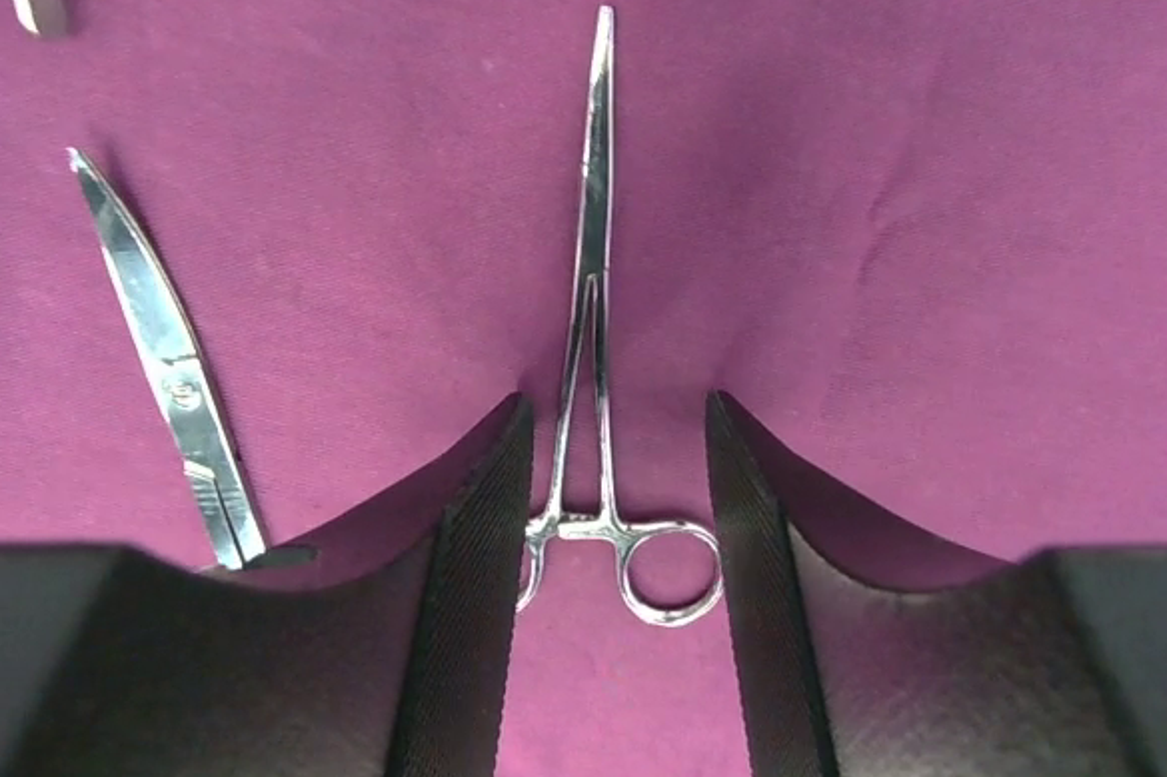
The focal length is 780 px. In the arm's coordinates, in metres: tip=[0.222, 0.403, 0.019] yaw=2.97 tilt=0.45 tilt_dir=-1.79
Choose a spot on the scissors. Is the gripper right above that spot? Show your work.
Scissors: at (160, 328)
Spot straight below the gripper: (619, 411)
Offset right in the picture ≈ -0.083 m
Offset up in the picture ≈ 0.019 m
Picture right, in the arm's axes = (cos(yaw), sin(yaw)) = (cos(2.97), sin(2.97)) = (-0.985, 0.171)
Picture up, in the arm's axes = (-sin(yaw), cos(yaw)) = (-0.171, -0.985)
Move = offset right × picture right + offset up × picture up = -0.083 × (-0.985, 0.171) + 0.019 × (-0.171, -0.985) = (0.079, -0.033) m
New position = tip + move = (0.222, 0.403) + (0.079, -0.033) = (0.301, 0.370) m
Distance to move = √(0.079² + (-0.033)²) = 0.086 m
Lined up (within 0.02 m)? 0.086 ≥ 0.02, so no
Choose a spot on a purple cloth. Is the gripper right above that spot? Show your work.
Purple cloth: at (946, 78)
Spot straight below the gripper: (619, 411)
Offset right in the picture ≈ 0.052 m
Offset up in the picture ≈ 0.062 m
Picture right, in the arm's axes = (cos(yaw), sin(yaw)) = (cos(2.97), sin(2.97)) = (-0.985, 0.171)
Picture up, in the arm's axes = (-sin(yaw), cos(yaw)) = (-0.171, -0.985)
Move = offset right × picture right + offset up × picture up = 0.052 × (-0.985, 0.171) + 0.062 × (-0.171, -0.985) = (-0.062, -0.052) m
New position = tip + move = (0.222, 0.403) + (-0.062, -0.052) = (0.160, 0.351) m
Distance to move = √((-0.062)² + (-0.052)²) = 0.081 m
Lined up (within 0.02 m)? 0.081 ≥ 0.02, so no
